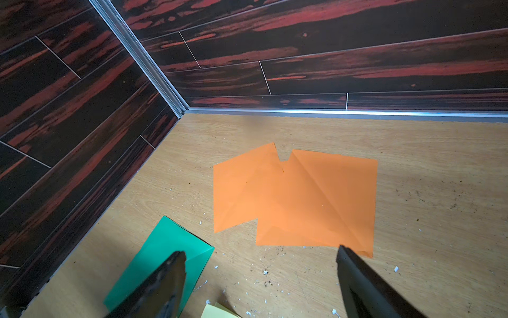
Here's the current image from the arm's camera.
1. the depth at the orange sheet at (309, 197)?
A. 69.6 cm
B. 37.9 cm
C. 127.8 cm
B
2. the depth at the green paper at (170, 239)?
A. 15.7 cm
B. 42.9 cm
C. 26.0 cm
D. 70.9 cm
B
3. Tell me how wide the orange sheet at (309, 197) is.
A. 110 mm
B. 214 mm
B
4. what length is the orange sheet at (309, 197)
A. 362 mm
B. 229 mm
A
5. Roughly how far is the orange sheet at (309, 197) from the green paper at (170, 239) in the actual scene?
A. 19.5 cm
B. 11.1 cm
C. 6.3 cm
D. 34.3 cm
D
